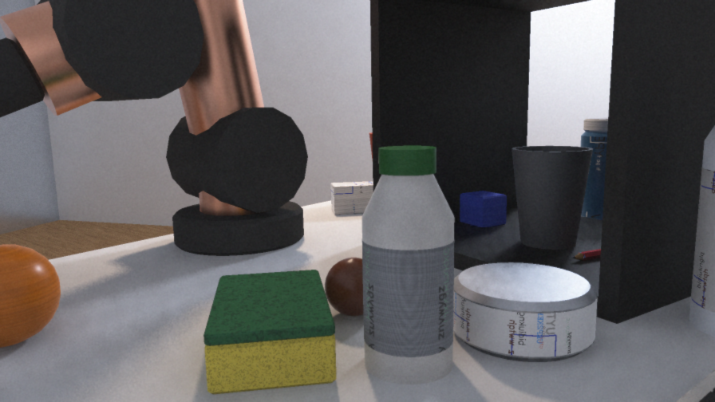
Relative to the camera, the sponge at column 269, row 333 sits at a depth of 27.7 centimeters.
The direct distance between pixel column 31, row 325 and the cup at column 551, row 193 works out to 39.6 centimeters.
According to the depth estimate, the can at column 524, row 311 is 29.9 centimeters from the camera.
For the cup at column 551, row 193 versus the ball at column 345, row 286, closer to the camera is the ball.
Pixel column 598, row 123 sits 63.7 centimeters from the camera.
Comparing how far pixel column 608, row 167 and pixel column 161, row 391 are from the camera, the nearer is pixel column 161, row 391.
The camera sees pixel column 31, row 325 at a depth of 33.3 centimeters.
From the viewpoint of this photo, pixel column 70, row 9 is 38.9 centimeters away.
